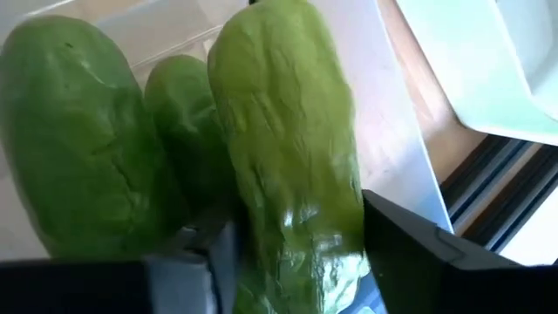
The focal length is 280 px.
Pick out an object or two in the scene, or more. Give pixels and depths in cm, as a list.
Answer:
- long green pod (288, 166): 8.1 cm

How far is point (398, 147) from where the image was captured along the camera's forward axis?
205mm

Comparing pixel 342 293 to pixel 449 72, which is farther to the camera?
pixel 449 72

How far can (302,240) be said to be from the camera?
0.084m

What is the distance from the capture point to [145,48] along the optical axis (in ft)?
0.467

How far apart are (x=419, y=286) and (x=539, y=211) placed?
0.269 meters

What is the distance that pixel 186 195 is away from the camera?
0.099 meters

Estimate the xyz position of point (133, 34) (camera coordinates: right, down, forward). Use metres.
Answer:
(-0.072, -0.061, 0.140)

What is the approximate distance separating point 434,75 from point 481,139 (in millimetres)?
76

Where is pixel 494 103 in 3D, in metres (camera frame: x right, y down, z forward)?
(0.142, -0.035, 0.185)

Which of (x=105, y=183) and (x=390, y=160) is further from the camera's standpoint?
(x=390, y=160)

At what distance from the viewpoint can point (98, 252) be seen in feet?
0.279

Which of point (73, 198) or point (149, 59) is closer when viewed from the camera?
point (73, 198)

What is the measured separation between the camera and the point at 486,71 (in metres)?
0.171

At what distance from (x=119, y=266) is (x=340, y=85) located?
7.2 centimetres

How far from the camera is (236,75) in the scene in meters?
0.079

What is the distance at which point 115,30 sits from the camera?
137 millimetres

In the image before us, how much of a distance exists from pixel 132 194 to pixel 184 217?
20 mm
